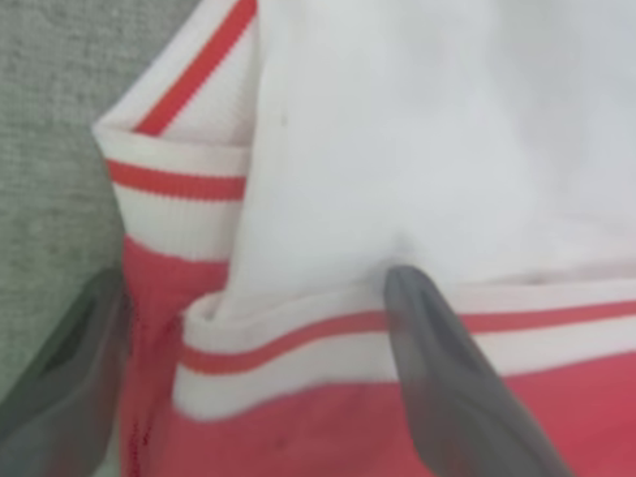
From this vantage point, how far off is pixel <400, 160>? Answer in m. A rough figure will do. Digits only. 0.11
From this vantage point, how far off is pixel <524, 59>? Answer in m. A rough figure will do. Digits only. 0.12
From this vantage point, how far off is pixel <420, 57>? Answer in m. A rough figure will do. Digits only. 0.11
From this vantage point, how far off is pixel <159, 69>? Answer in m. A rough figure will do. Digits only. 0.10
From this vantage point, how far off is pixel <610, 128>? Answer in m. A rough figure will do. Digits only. 0.12
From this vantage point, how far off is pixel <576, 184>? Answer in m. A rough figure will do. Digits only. 0.12
